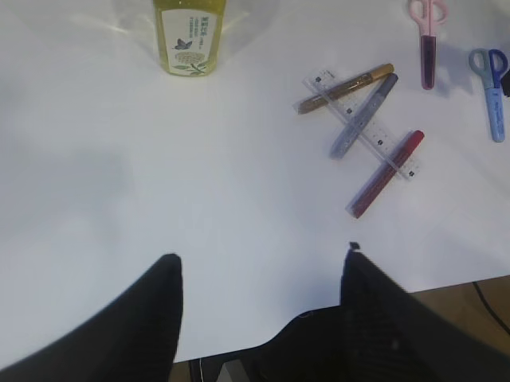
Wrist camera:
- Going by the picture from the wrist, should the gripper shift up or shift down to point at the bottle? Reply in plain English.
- In image space, the end effector points at the bottle after moving up.
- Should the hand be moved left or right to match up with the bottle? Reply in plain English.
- Compared with the jaws, the bottle is off to the left.
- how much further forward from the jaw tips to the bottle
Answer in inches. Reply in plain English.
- The forward offset of the bottle from the gripper's fingertips along the gripper's axis is 9.5 inches.
